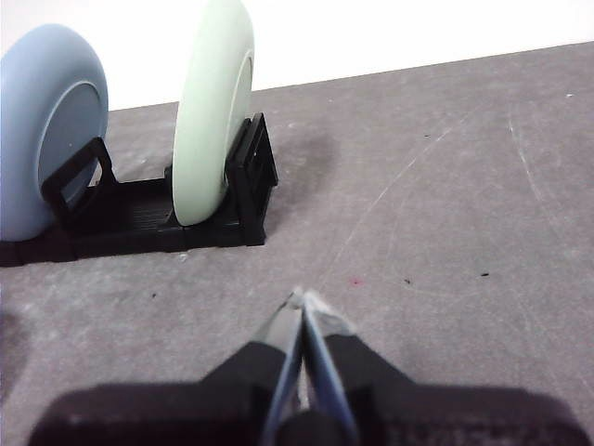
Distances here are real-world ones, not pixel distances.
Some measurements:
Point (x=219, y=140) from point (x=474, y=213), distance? 21.9 cm
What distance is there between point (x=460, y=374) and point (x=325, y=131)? 38.5 cm
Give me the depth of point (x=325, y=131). 55.5 cm
